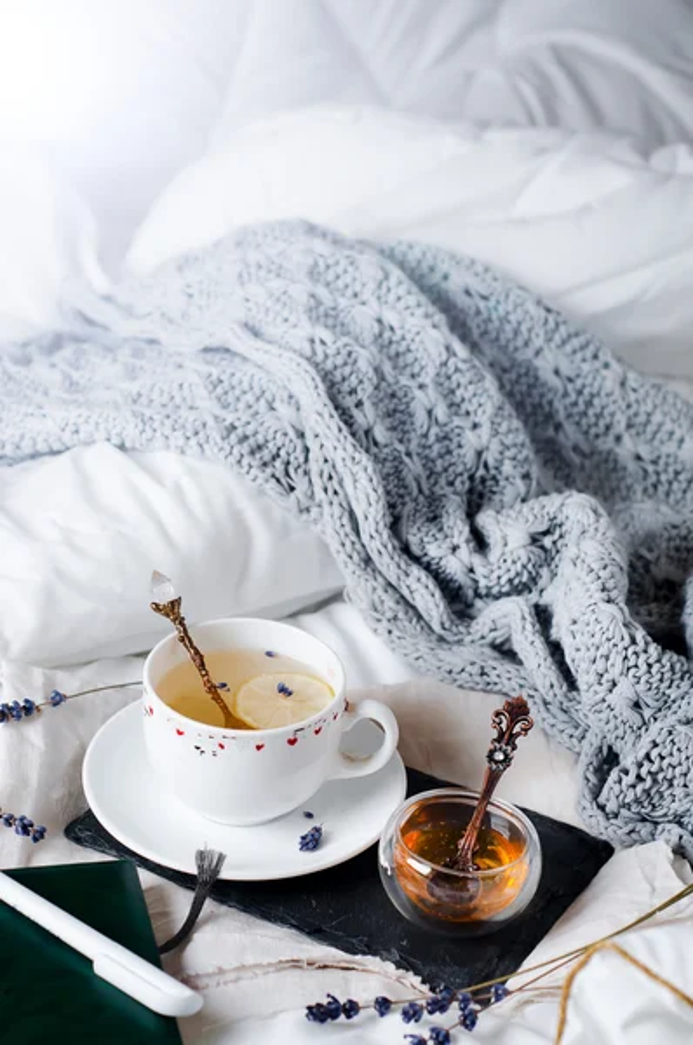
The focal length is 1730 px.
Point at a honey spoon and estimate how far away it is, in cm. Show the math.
Position in the image: (495, 770)
Edges: (450, 901), (521, 697)
Span in the image = √((521 - 450)² + (901 - 697)²) = 216 px
Real span ≈ 9.9 cm
Distance from the camera = focal length · real span / span in the image = 1730 · 9.9 / 216 = 79.3 cm
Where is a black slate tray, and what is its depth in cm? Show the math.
Position in the image: (378, 922)
Edges: (65, 833), (561, 911)
Span in the image = √((561 - 65)² + (911 - 833)²) = 502 px
Real span ≈ 23.6 cm
Distance from the camera = focal length · real span / span in the image = 1730 · 23.6 / 502 = 81.3 cm
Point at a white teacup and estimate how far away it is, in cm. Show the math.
Position in the image: (256, 753)
Edges: (145, 734), (397, 734)
Span in the image = 397 - 145 = 252 px
Real span ≈ 12.0 cm
Distance from the camera = focal length · real span / span in the image = 1730 · 12.0 / 252 = 82.4 cm
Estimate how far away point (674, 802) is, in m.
0.882
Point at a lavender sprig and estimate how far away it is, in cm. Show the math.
Position in the image: (420, 1009)
Edges: (307, 1016), (507, 997)
Span in the image = √((507 - 307)² + (1016 - 997)²) = 201 px
Real span ≈ 8.7 cm
Distance from the camera = focal length · real span / span in the image = 1730 · 8.7 / 201 = 74.9 cm
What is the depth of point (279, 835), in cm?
83.8
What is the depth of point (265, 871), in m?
0.808
